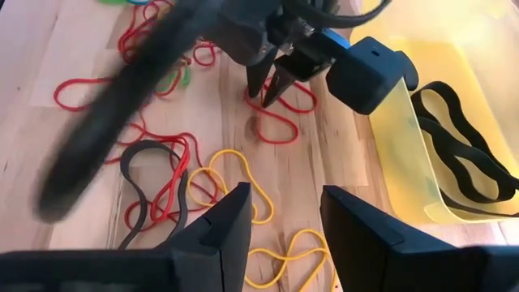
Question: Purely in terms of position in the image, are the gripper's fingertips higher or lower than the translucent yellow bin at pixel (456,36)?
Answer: The gripper's fingertips are lower in the image.

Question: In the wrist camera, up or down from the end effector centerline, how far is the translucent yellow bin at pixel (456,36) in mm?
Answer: Nudge it 72 mm up.

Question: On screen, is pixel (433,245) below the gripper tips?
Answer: Yes.

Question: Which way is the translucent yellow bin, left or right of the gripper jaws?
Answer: Easy: right.

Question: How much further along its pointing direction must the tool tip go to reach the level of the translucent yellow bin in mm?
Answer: About 284 mm, forward only.

